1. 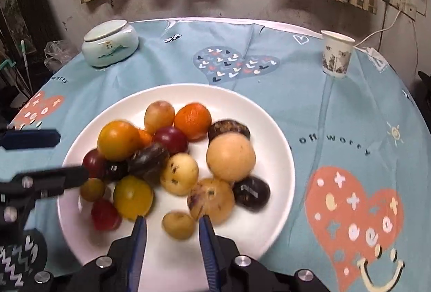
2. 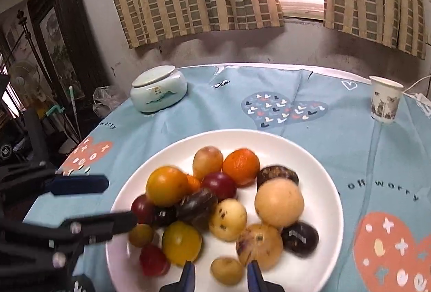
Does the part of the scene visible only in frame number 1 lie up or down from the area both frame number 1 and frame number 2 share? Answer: down
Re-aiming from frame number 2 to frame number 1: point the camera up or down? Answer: down
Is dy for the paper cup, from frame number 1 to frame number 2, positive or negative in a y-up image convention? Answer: negative
